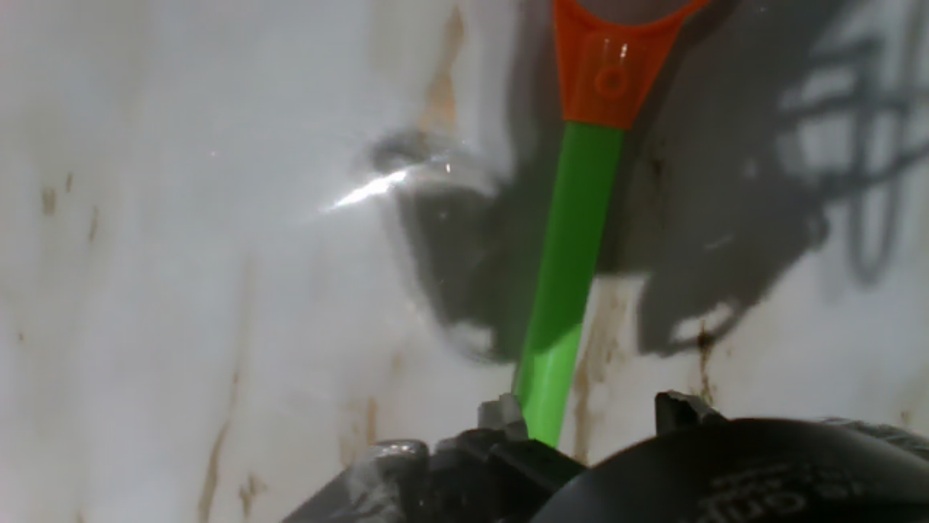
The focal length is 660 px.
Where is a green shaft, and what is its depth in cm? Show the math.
Location: (591, 143)
Endpoints: (539, 277), (588, 288)
Apparent size = sqrt((588 - 539)**2 + (288 - 277)**2) = 50 px
Actual size ~ 1.7 cm
Depth = focal length * actual size / apparent size = 660 * 1.7 / 50 = 22.4 cm
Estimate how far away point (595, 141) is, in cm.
20.9
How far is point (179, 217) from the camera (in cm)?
23.8
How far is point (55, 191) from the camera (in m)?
0.234
